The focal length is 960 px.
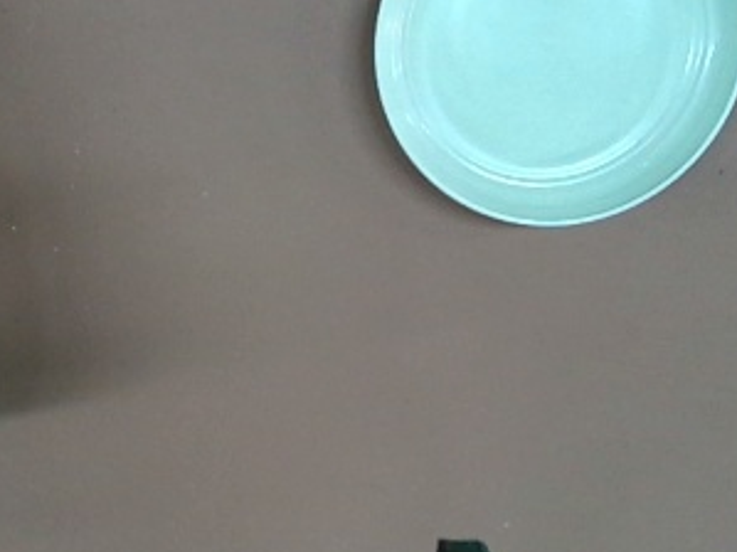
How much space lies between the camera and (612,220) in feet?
1.899

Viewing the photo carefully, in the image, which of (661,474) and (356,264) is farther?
(661,474)

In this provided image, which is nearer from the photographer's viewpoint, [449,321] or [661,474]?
[449,321]

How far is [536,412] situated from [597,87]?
0.200m

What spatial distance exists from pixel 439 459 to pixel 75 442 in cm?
22.7

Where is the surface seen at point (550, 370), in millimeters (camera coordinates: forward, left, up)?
(604, -107, -56)

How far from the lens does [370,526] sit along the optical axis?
2.051 ft

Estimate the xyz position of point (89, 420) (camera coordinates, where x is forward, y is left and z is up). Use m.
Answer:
(0.583, 0.173, -0.090)

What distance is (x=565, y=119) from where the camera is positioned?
0.550 metres

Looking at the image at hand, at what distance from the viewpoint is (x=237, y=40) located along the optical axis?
52.2cm

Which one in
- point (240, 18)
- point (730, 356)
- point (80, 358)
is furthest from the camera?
point (730, 356)

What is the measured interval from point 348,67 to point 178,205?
0.126m

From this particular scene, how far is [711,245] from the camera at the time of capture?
590mm

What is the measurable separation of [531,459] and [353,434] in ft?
0.364

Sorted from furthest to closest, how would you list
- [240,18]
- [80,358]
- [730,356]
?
[730,356], [80,358], [240,18]

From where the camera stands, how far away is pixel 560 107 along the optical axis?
21.54 inches

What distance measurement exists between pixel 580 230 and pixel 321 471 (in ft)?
0.705

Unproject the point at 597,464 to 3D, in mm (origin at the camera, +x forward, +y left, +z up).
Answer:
(627, -138, -115)

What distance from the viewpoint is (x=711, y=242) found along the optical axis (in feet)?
1.934

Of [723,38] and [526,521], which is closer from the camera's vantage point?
[723,38]

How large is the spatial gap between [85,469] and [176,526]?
0.069 m

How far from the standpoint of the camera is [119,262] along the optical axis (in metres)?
0.554

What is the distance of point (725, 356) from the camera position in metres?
0.613
